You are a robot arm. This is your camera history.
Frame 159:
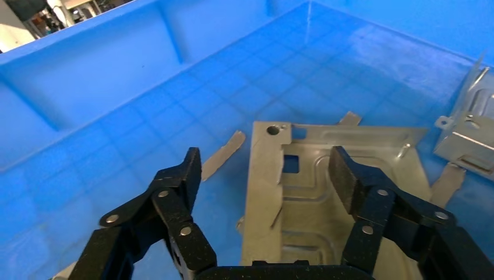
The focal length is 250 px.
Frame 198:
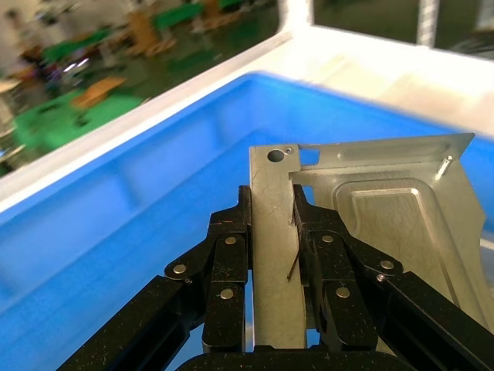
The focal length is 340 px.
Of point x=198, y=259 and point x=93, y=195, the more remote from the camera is point x=93, y=195.
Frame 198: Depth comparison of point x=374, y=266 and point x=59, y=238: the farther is point x=59, y=238.
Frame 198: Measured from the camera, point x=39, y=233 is 10.9 inches away.
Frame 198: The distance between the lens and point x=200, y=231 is 12.7 inches.
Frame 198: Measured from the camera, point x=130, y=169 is 12.5 inches away.
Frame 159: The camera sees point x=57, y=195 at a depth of 7.8 inches.
